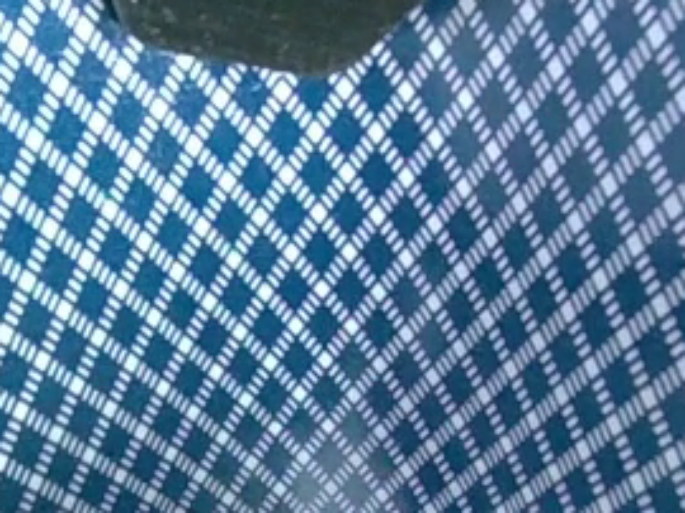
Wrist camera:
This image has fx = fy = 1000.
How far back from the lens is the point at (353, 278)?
The depth is 2.5 inches.

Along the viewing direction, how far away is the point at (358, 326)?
It's 2.5 inches away.

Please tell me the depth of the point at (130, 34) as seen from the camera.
That's 2.2 inches.

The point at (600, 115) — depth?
Somewhere near 2.2 inches.

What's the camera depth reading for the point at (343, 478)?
Close to 2.7 inches.

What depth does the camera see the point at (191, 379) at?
Around 2.5 inches.

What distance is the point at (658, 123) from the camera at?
2.1 inches from the camera.

